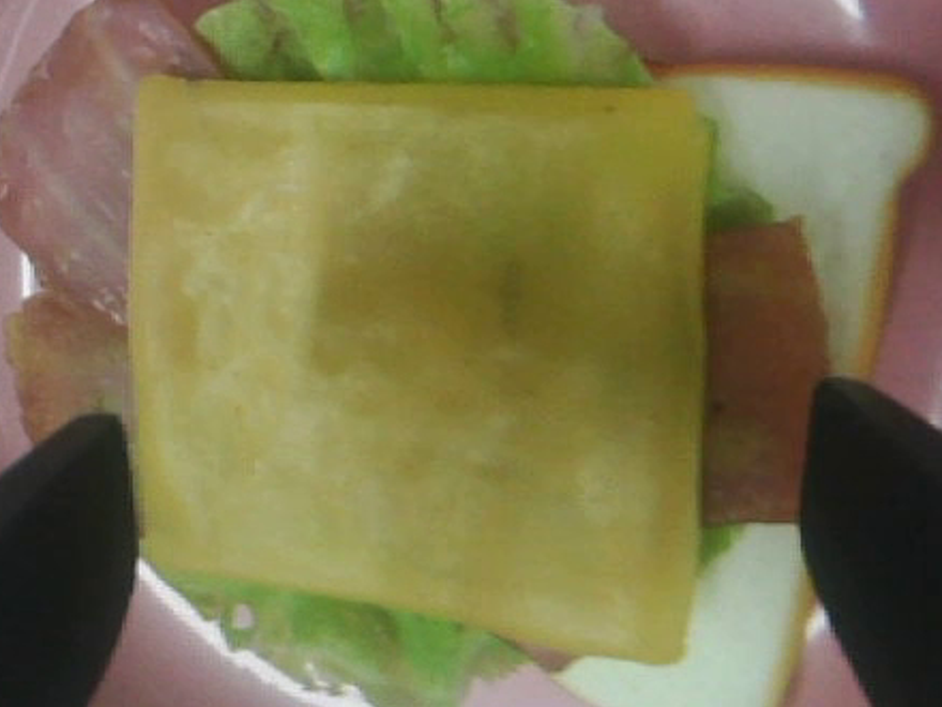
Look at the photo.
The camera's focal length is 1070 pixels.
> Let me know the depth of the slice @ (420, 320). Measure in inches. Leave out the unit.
5.8
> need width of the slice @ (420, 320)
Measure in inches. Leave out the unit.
3.2
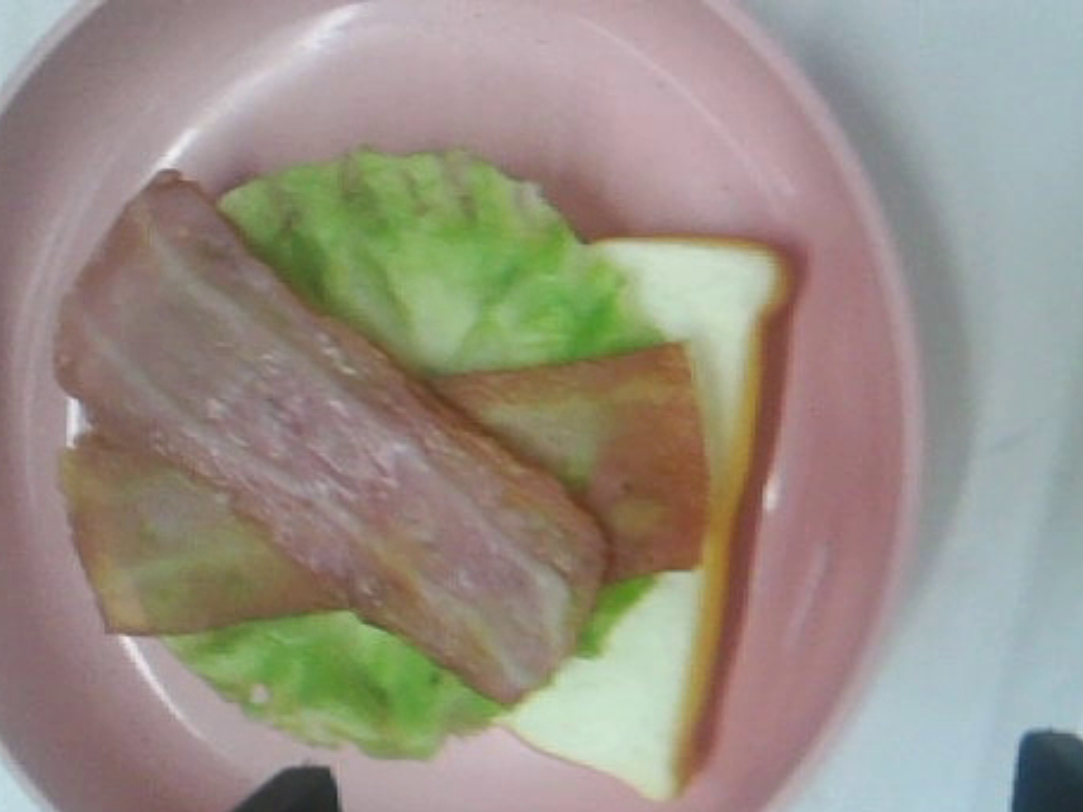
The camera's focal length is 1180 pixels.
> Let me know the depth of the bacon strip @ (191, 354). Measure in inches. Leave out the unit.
8.9
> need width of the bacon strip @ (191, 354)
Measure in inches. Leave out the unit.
1.6
